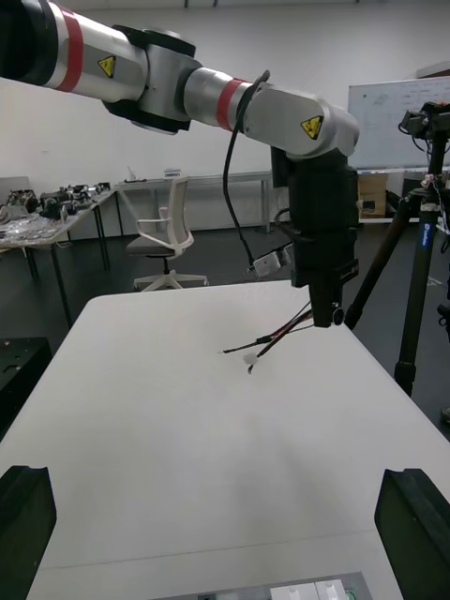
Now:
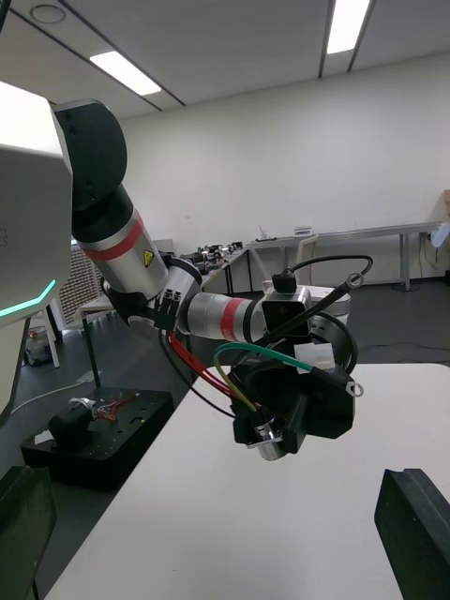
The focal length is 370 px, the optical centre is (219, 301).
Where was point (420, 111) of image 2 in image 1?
[279, 60]
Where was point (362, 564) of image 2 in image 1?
[250, 418]
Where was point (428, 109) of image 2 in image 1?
[286, 60]
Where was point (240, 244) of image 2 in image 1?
[107, 185]
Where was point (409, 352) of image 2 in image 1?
hidden
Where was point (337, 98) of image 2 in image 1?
[203, 34]
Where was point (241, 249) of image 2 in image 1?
[109, 190]
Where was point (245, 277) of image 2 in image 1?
[114, 218]
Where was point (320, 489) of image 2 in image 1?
[213, 377]
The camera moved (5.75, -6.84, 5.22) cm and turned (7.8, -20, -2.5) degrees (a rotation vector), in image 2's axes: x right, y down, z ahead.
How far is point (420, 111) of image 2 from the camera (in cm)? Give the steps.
In image 1: (279, 60)
Lens distortion: small
Without the rotation = (279, 60) rotated by (-7.8, 20, 2.5) degrees = (425, 107)
Disparity in x = 425 − 420 = 5 px, too small to triangulate
Depth by eye ≈ 391.3 cm
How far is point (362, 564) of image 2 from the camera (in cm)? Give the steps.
In image 1: (250, 418)
Lens distortion: too large to triangulate
Depth by eye ≈ 49.4 cm
